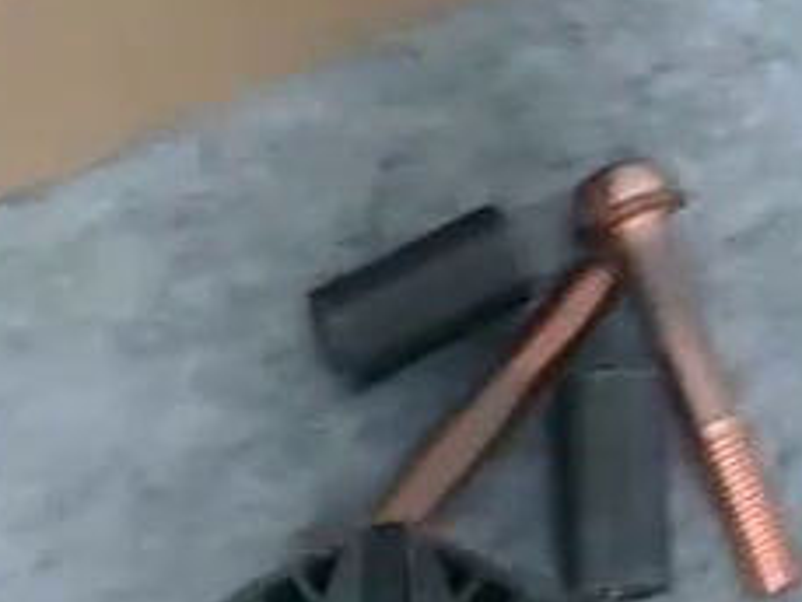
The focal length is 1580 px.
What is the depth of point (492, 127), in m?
0.28
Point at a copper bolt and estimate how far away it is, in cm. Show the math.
Position in the image: (625, 208)
Opposite edges: (613, 169), (798, 577)
Span in pixels = sqrt((798 - 613)^2 + (577 - 169)^2) = 448 px
Real span ≈ 7.3 cm
Distance = focal length * real span / span in pixels = 1580 * 7.3 / 448 = 25.7 cm
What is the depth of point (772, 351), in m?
0.28
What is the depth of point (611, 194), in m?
0.26
